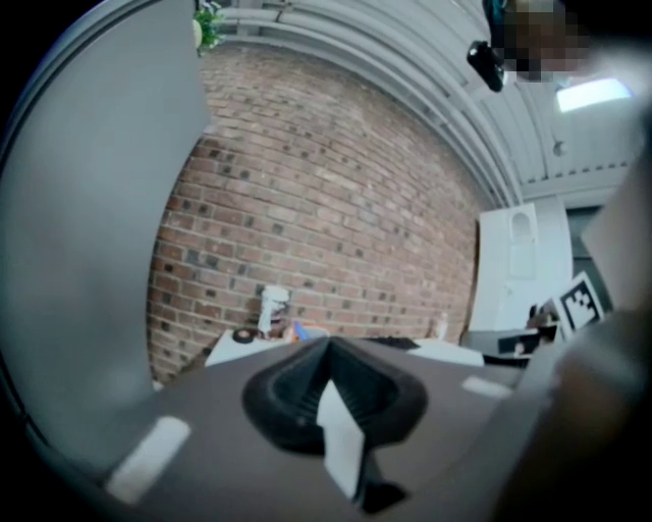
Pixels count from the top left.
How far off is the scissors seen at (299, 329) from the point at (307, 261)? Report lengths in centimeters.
25.9
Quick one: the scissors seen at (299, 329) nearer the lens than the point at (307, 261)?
Yes
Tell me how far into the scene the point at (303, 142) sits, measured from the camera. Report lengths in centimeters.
57.6
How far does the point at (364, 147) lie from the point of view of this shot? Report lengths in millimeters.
687
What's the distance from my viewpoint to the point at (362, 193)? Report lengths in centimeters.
67.8
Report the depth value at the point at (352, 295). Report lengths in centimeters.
66.1
